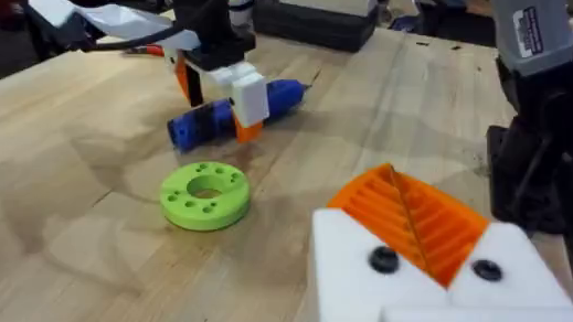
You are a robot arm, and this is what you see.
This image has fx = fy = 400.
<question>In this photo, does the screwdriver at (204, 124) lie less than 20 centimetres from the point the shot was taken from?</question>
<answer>no</answer>
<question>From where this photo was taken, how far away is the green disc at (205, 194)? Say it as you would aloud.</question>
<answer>forty-two centimetres</answer>
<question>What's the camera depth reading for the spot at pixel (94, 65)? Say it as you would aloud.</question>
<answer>sixty-seven centimetres</answer>
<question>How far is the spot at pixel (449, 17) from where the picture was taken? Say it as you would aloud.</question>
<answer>one hundred sixty-five centimetres</answer>
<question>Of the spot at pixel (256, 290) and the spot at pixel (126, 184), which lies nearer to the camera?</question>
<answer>the spot at pixel (256, 290)</answer>
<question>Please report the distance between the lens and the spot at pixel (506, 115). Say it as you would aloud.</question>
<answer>sixty-one centimetres</answer>
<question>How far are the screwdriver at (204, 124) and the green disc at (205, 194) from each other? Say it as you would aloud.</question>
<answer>eleven centimetres</answer>
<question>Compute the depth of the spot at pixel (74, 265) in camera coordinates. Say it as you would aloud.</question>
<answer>thirty-four centimetres</answer>
